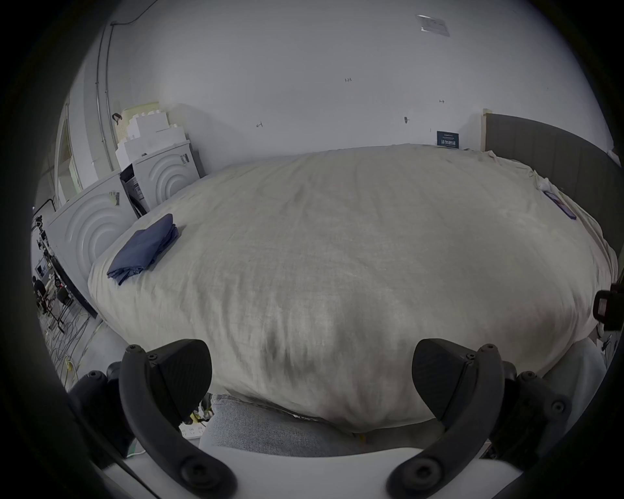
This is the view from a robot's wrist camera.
1. Please report the distance between the lens and the spot at (375, 326).
1: 95 mm 2: 150 mm
2
2. Is the spot at (227, 347) at less than 300 mm from the camera?
1: No 2: Yes
2
3. What depth does the camera see the spot at (186, 170) at?
1: 1097 mm 2: 4763 mm 3: 2286 mm 4: 526 mm
1
4. Estimate the distance from the camera to the spot at (338, 274).
1: 106 mm 2: 206 mm
2
